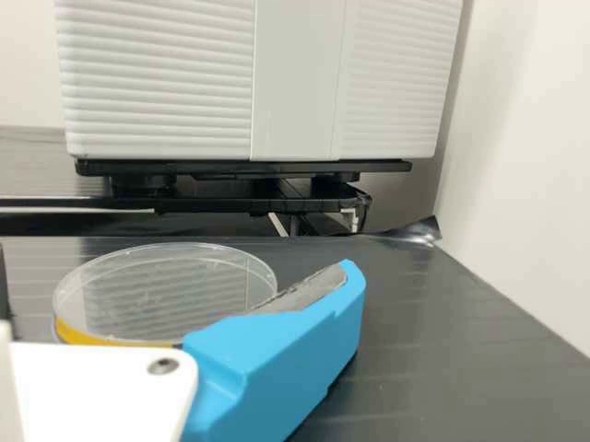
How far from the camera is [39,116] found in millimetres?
836

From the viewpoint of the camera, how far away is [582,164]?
0.298 metres

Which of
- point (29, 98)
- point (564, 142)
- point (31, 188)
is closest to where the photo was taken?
point (564, 142)

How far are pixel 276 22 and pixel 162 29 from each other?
0.254 feet

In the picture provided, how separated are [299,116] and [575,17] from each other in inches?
8.21

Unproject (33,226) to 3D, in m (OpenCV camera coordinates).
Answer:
(-0.219, 0.005, 0.351)

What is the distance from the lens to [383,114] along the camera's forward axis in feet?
1.157

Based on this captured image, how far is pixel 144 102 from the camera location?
283 millimetres

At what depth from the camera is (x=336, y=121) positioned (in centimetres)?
33.9

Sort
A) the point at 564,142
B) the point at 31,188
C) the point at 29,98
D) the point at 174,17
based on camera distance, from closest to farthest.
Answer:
1. the point at 174,17
2. the point at 564,142
3. the point at 31,188
4. the point at 29,98

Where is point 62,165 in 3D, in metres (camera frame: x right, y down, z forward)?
(-0.248, -0.059, 0.446)

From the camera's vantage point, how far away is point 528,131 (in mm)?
338

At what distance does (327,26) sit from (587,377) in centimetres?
26.9

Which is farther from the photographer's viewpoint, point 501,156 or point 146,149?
point 501,156

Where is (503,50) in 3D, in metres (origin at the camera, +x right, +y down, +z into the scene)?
(0.175, -0.143, 0.350)

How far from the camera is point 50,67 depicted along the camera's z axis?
811mm

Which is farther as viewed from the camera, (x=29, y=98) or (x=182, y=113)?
(x=29, y=98)

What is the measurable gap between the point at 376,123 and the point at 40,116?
76.5 centimetres

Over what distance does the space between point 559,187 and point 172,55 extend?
0.297 meters

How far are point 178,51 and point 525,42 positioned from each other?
0.880 feet

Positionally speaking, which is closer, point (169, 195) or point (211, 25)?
point (211, 25)

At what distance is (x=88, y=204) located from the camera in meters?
0.352

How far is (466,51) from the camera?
15.13 inches
